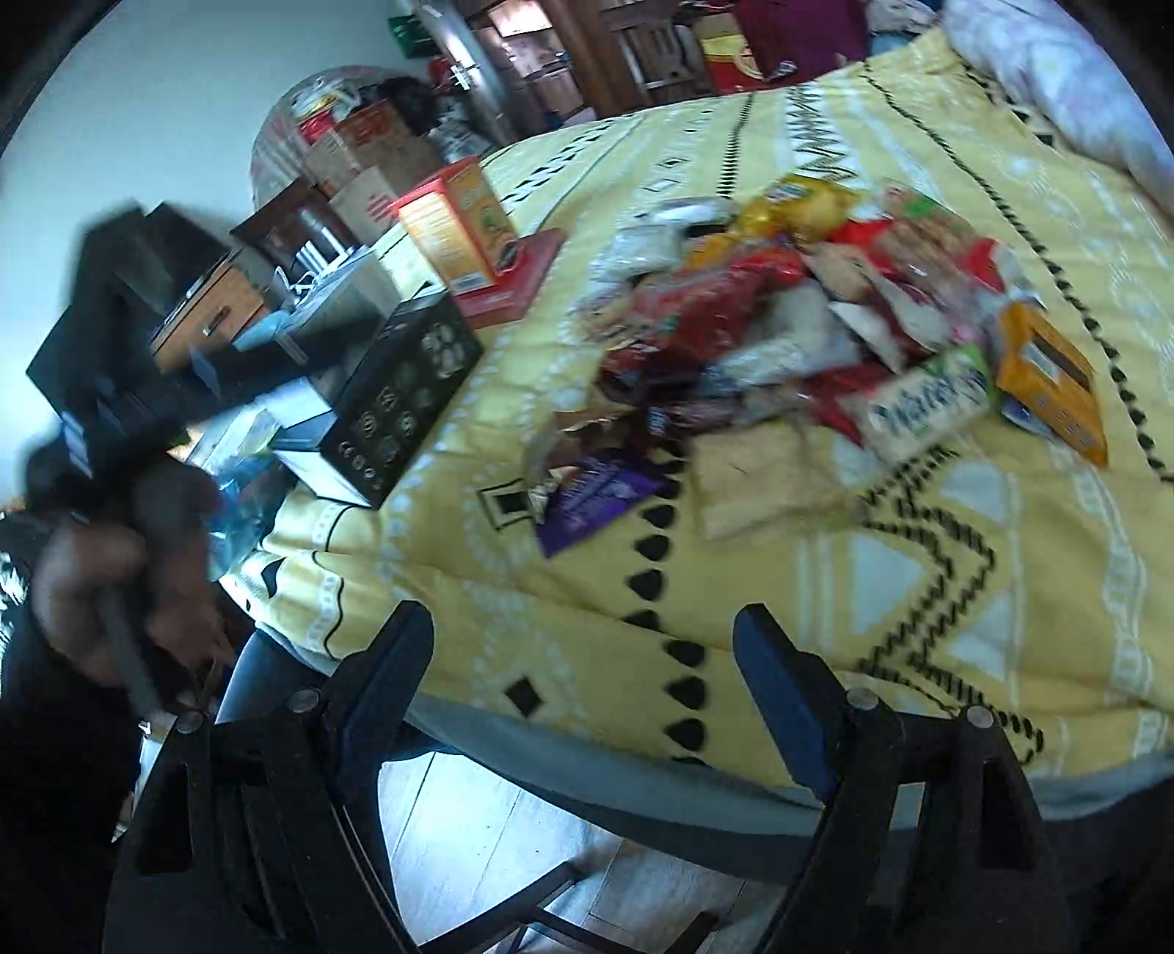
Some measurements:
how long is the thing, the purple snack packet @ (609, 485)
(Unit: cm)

It's 6.7 centimetres long.

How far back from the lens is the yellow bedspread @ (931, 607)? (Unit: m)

Somewhere near 0.136 metres.

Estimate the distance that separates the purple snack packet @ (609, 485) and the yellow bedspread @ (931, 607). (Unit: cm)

That's roughly 16.7 centimetres.

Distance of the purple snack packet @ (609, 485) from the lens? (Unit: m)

Roughly 0.234 metres.

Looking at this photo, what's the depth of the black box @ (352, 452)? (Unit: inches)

Approximately 11.4 inches.

